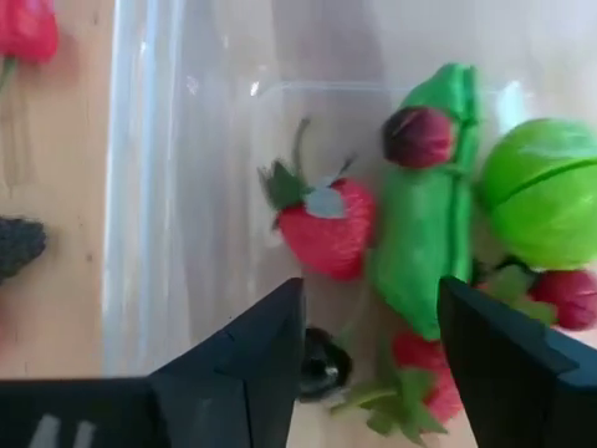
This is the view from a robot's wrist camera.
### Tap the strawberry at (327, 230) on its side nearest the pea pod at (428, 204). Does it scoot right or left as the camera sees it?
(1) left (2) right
1

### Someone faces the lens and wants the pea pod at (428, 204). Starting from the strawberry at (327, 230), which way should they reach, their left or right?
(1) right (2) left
2

